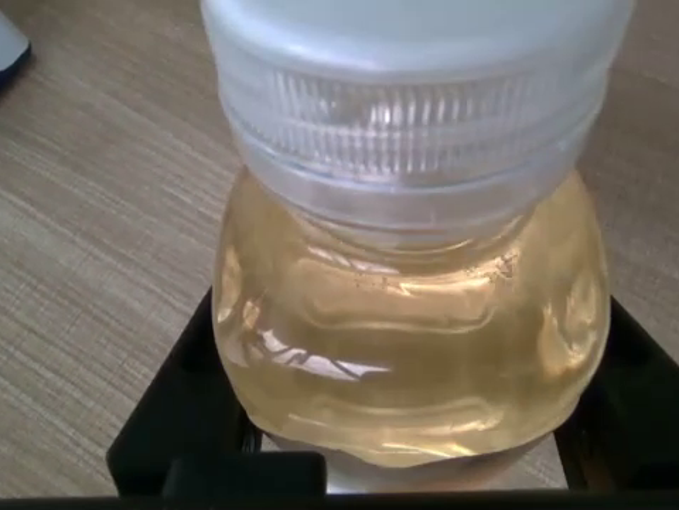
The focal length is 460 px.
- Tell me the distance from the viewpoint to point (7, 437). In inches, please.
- Approx. 8.0 inches.
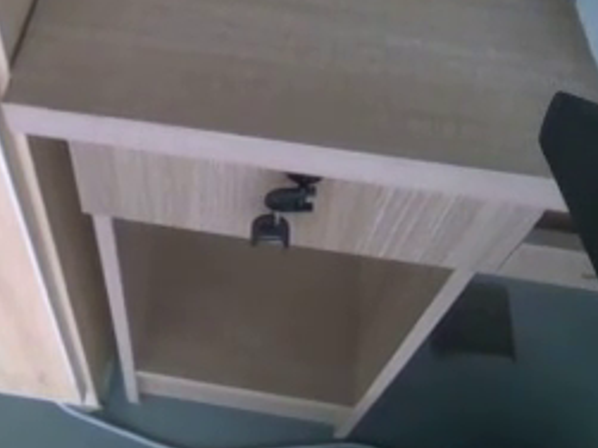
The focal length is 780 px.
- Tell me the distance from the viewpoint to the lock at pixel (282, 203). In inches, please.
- Approx. 18.7 inches.
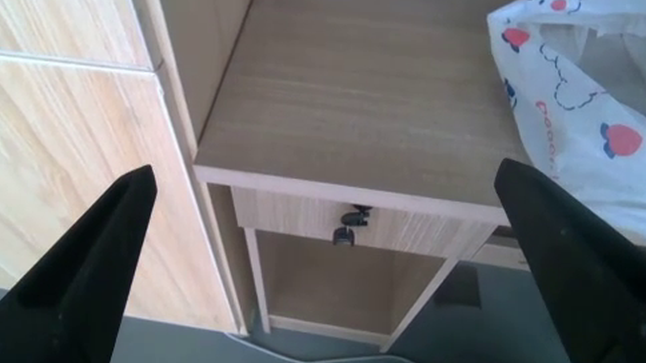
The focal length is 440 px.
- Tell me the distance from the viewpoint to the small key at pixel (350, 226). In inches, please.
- Approx. 18.7 inches.
